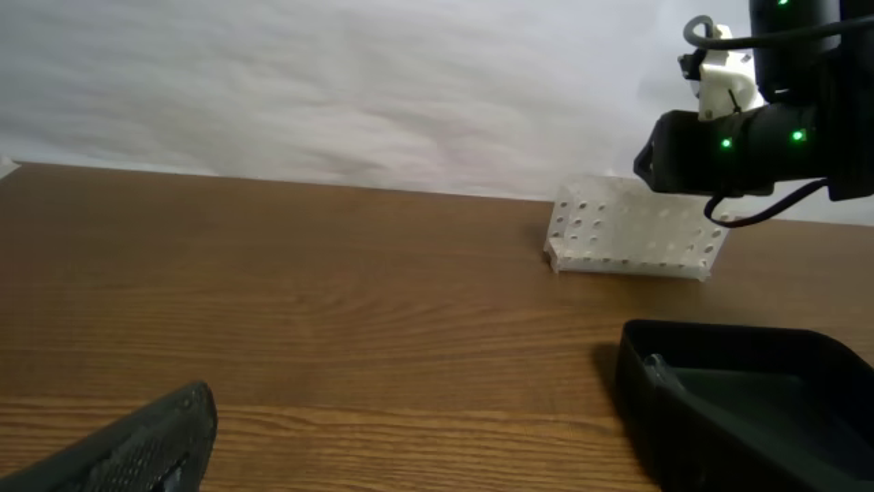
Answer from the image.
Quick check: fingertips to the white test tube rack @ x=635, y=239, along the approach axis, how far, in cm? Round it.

36

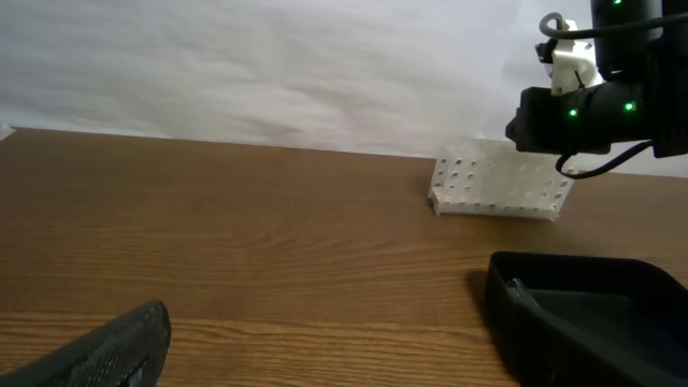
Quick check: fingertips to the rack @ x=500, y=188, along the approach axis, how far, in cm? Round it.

36

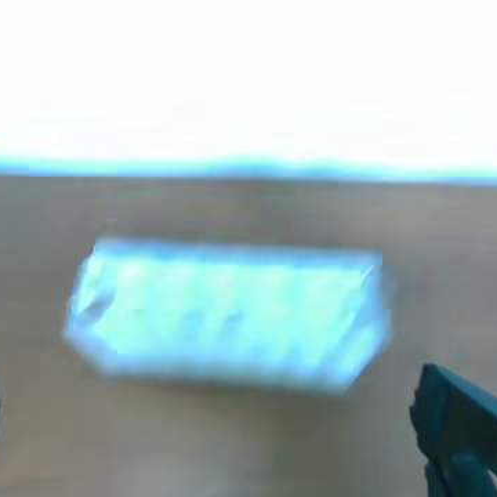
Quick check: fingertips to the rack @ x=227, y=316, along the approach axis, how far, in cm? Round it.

13

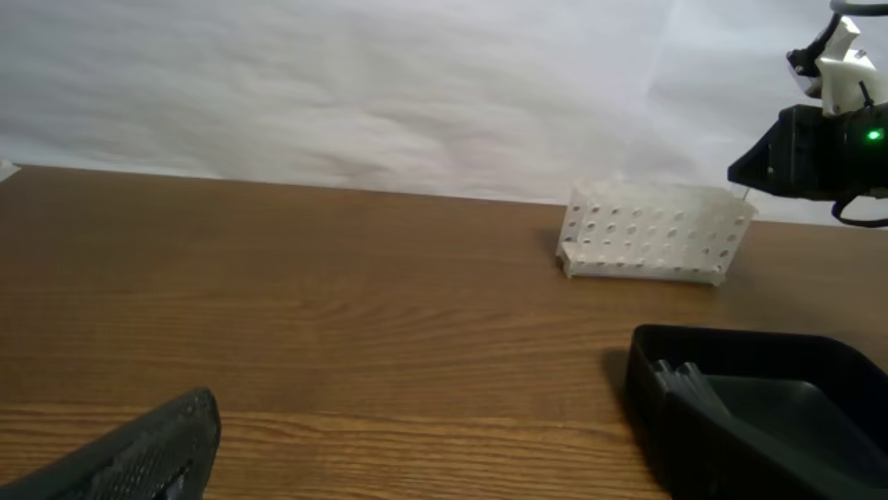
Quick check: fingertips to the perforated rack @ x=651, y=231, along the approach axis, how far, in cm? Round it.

36

